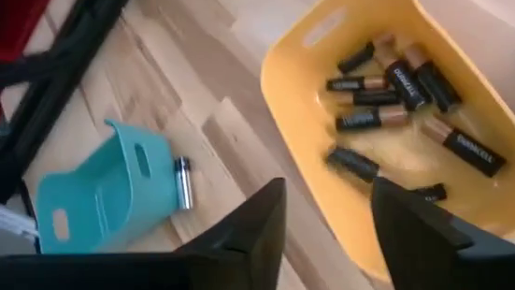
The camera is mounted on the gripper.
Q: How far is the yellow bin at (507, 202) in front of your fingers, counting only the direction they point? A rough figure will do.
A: Approx. 4 centimetres.
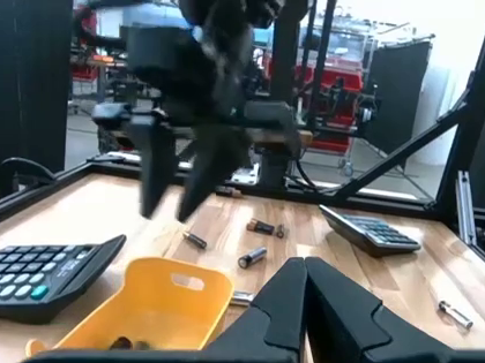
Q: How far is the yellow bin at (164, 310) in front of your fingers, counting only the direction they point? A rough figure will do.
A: Approx. 21 centimetres.
